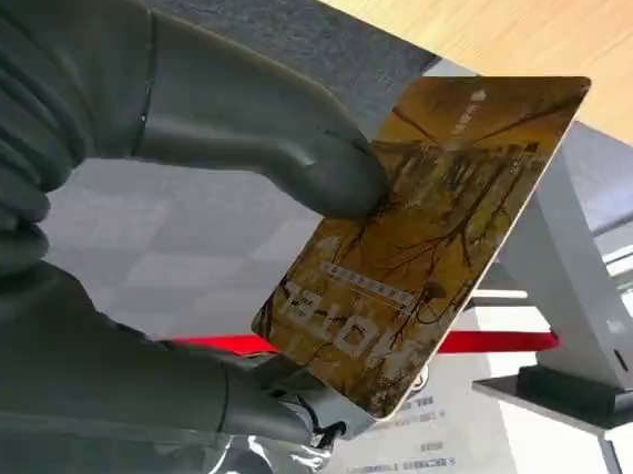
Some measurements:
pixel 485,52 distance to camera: 11 inches
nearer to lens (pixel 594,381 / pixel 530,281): pixel 594,381
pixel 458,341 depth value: 37 inches
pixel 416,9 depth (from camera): 10 inches
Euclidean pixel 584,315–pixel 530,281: 6 inches
